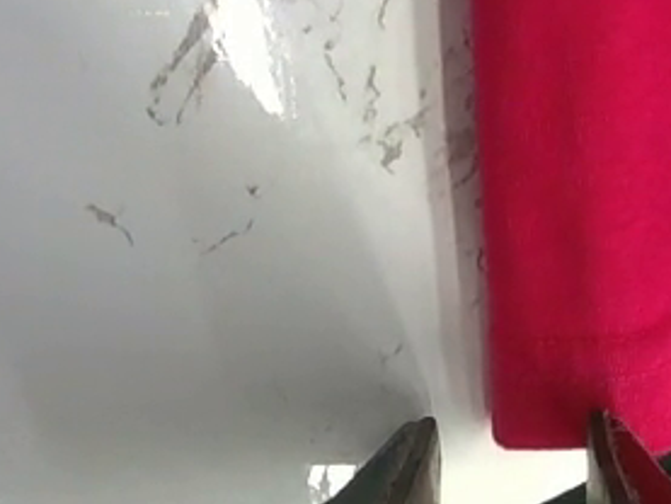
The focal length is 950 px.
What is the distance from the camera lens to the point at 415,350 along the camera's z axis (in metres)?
0.14

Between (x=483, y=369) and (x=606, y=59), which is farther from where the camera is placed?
(x=483, y=369)

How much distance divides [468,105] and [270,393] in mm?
48

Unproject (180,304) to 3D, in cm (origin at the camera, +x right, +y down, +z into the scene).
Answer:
(-1.8, 0.7, 12.2)

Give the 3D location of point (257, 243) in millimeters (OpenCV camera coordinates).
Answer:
(-9, -1, 123)

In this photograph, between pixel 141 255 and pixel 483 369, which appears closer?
pixel 141 255

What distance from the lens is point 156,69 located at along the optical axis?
10.9 centimetres

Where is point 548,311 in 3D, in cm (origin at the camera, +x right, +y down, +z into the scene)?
(3.2, 0.9, 13.9)

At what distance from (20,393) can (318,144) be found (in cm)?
4.6

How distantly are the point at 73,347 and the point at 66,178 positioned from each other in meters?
0.02

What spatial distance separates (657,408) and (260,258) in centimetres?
7.2

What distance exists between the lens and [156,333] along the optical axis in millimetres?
123

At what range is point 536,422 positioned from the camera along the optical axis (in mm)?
146

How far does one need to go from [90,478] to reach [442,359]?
51 millimetres

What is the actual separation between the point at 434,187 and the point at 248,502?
53mm

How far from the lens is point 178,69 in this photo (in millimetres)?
110

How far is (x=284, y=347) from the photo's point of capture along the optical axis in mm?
131

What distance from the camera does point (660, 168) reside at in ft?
0.45

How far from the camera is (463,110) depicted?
12.7 centimetres

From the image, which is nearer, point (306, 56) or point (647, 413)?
point (306, 56)

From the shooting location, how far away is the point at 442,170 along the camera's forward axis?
12.9 cm
